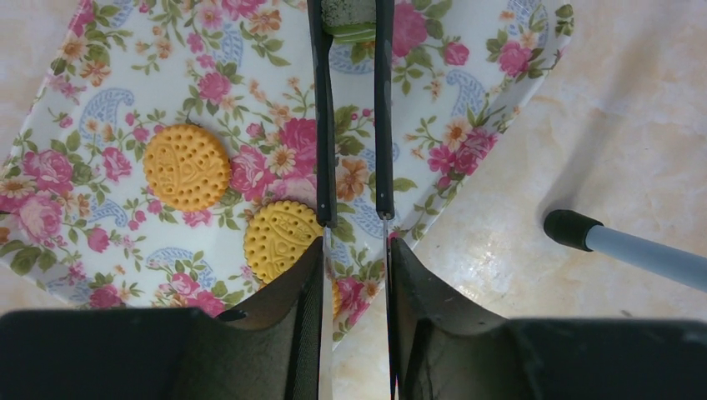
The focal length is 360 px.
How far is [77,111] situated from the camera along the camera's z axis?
20.4 centimetres

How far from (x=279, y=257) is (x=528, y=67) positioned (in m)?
0.166

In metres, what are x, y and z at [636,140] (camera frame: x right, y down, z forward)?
(0.155, -0.033, 0.199)

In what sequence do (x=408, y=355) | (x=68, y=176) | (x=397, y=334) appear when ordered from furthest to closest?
(x=68, y=176), (x=397, y=334), (x=408, y=355)

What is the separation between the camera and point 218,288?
0.731 ft

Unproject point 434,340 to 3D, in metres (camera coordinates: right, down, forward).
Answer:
(0.013, 0.024, 0.062)

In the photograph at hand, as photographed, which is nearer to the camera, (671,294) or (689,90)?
(689,90)

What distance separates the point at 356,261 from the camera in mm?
216

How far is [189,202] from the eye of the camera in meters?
0.200

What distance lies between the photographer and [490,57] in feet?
0.623

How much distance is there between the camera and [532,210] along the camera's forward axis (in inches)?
8.26

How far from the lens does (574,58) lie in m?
0.192

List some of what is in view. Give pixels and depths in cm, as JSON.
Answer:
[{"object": "mat", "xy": [108, 100], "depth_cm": 20.2}, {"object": "tripod leg", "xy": [574, 229], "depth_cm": 18.8}]

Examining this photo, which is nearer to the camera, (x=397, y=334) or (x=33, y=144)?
(x=397, y=334)

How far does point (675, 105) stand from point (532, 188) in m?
0.087

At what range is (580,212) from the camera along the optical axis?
209mm

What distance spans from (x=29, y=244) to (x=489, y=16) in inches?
11.86

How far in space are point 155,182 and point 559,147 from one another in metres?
0.227
